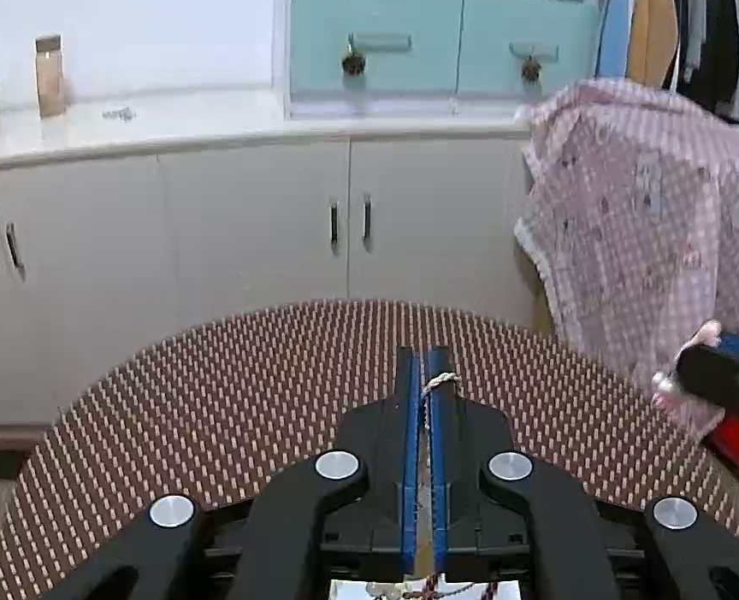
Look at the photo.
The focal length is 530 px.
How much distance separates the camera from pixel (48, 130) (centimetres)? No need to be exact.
Looks like 97 centimetres.

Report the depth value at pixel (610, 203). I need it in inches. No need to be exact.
It's 38 inches away.

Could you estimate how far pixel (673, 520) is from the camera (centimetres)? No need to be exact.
Roughly 6 centimetres from the viewpoint.

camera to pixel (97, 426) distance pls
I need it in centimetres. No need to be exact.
Depth: 40 centimetres.

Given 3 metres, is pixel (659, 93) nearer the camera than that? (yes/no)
Yes.

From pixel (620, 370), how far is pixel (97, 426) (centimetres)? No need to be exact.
I'd say 94 centimetres.

